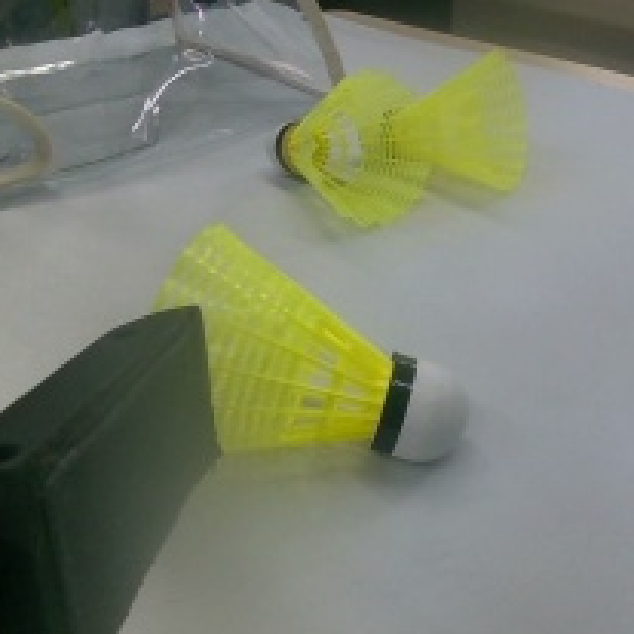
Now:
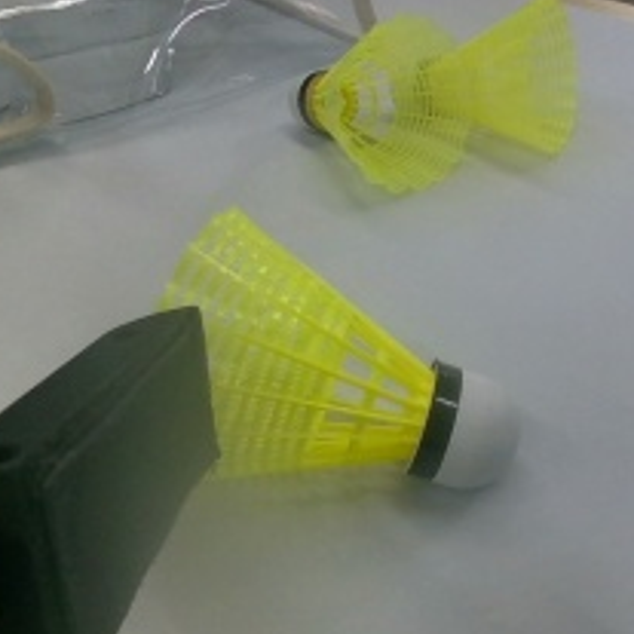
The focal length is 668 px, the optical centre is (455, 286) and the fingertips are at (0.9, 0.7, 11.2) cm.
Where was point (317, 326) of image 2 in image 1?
[291, 317]
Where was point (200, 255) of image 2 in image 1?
[193, 259]
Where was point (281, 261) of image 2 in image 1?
[261, 267]
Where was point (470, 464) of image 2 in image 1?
[423, 437]
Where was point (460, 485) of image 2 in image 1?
[416, 458]
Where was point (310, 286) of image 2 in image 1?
[286, 287]
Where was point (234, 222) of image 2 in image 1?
[221, 233]
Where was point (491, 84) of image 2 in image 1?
[448, 130]
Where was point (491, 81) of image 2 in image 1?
[448, 128]
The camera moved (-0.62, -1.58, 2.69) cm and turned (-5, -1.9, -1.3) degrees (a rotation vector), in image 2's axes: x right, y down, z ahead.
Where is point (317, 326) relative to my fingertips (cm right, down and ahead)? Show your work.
Same point in image 1: (291, 317)
Lens distortion: small
Without the rotation = (291, 317) rotated by (5, 1.9, 1.3) degrees = (314, 255)
Parallax in y = 255 - 326 = -71 px
Pixels from centre = 255 - 286 = -31 px
Depth = (focal length × move down - pixels from centre × move ahead) / parallax = (668 × (-1.58) - (-31) × 2.69) / (-71) = (-1055.44 - (-83.39)) / (-71) = -972.05 / (-71) = 13.7 cm
Right of the camera = (x - centre x) × depth / focal length = (317 - 455) × 13.7 / 668 = -2.8 cm
Down from the camera = (y - centre y) × depth / focal length = (326 - 286) × 13.7 / 668 = 0.8 cm
Offset = (right, down, depth) - fingertips = (-2.8, 0.8, 13.7) - (0.9, 0.7, 11.2) = (-3.7, 0.1, 2.5) cm
Is that point where the fingertips would close? no
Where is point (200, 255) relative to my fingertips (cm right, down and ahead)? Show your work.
Same point in image 1: (193, 259)
Lens distortion: small
Without the rotation = (193, 259) rotated by (5, 1.9, 1.3) degrees = (218, 195)
Parallax in y = 195 - 255 = -60 px
Pixels from centre = 195 - 286 = -91 px
Depth = (focal length × move down - pixels from centre × move ahead) / parallax = (668 × (-1.58) - (-91) × 2.69) / (-60) = (-1055.44 - (-244.79)) / (-60) = -810.65 / (-60) = 13.5 cm
Right of the camera = (x - centre x) × depth / focal length = (200 - 455) × 13.5 / 668 = -5.2 cm
Down from the camera = (y - centre y) × depth / focal length = (255 - 286) × 13.5 / 668 = -0.6 cm
Offset = (right, down, depth) - fingertips = (-5.2, -0.6, 13.5) - (0.9, 0.7, 11.2) = (-6.1, -1.3, 2.3) cm
Is that point where the fingertips would close? no
